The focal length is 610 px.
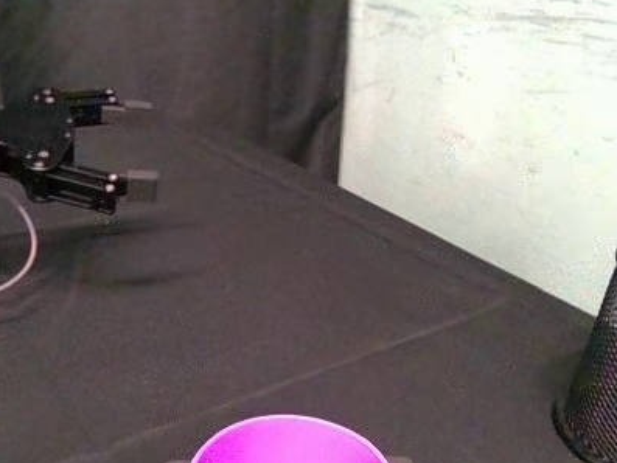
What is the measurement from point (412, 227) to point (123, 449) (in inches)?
13.99

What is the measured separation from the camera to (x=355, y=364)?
367 millimetres

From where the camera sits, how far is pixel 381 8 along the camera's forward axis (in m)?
0.971

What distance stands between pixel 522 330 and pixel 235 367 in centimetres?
19.5

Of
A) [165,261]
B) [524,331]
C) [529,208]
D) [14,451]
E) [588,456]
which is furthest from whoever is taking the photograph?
[529,208]

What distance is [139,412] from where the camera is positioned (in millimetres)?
309

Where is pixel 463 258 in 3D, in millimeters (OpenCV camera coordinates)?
(125, 23, 514)

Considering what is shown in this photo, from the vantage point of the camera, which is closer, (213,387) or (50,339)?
(213,387)

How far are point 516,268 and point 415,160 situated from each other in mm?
231

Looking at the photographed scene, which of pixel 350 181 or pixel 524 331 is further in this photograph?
pixel 350 181

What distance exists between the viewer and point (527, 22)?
0.765 m

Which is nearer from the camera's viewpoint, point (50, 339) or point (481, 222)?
point (50, 339)

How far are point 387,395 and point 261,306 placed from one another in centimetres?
11.5

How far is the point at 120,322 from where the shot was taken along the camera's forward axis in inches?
15.17

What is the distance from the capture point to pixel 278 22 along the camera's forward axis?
0.928 meters

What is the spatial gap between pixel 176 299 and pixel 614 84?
20.79 inches

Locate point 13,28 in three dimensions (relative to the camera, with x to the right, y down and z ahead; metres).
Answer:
(-0.363, -0.251, 0.740)

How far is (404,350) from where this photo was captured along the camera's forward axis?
38.4 cm

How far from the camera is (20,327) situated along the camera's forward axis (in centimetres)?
36.9

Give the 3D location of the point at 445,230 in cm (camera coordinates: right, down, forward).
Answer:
(19.8, 0.1, 92.8)

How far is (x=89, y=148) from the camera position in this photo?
0.725 meters

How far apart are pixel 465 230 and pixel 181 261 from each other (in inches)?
20.94

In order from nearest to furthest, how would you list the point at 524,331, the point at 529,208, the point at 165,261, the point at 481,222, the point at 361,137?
the point at 524,331, the point at 165,261, the point at 529,208, the point at 481,222, the point at 361,137
